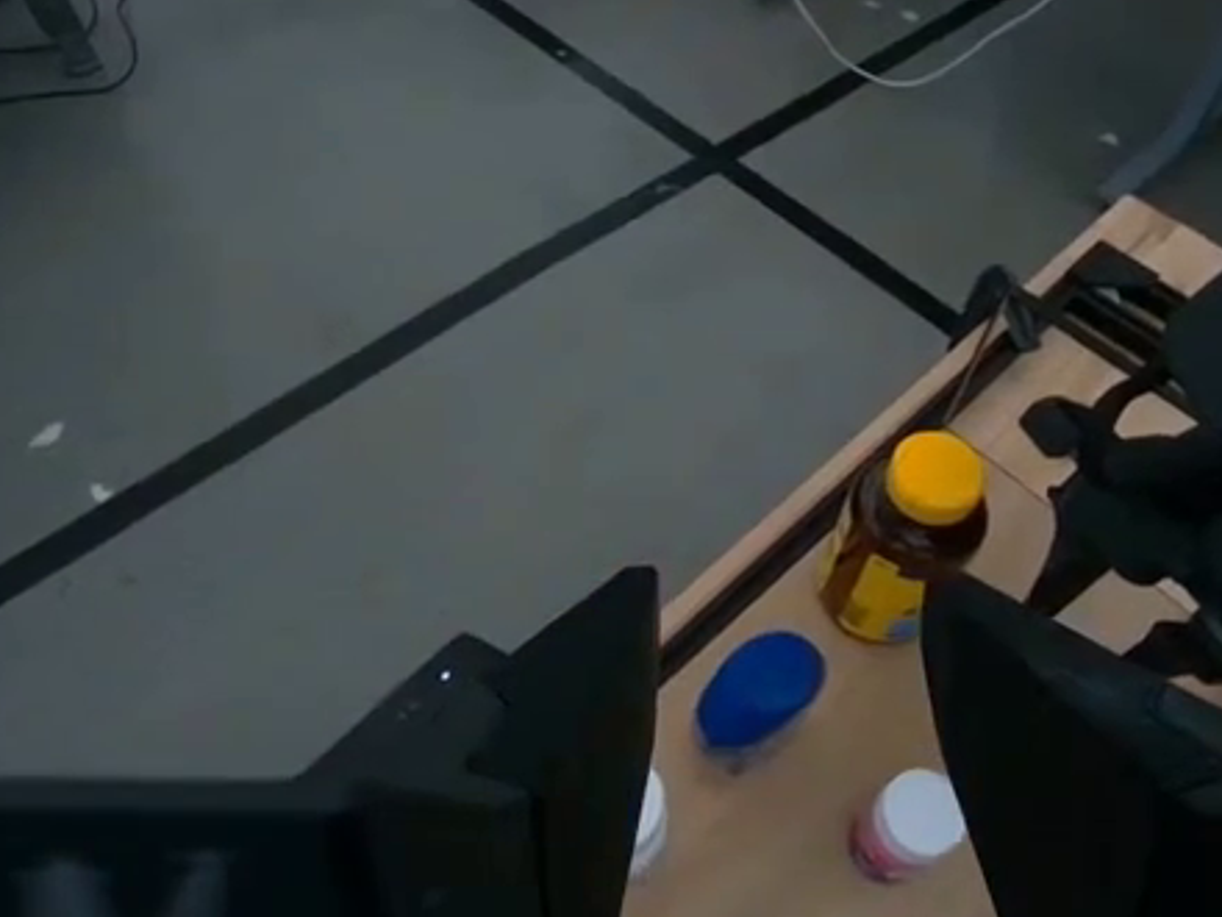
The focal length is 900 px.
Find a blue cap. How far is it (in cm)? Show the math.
Location: (762, 687)
Opposite edges: (706, 742), (806, 642)
Apparent size = sqrt((806 - 706)^2 + (742 - 642)^2) = 141 px
Real size: about 6.6 cm
Depth = focal length * real size / apparent size = 900 * 6.6 / 141 = 42.1 cm
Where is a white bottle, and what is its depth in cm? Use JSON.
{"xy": [912, 823], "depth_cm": 39.7}
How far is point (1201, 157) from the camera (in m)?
2.34
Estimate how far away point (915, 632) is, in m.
0.52
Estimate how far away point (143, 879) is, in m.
0.04
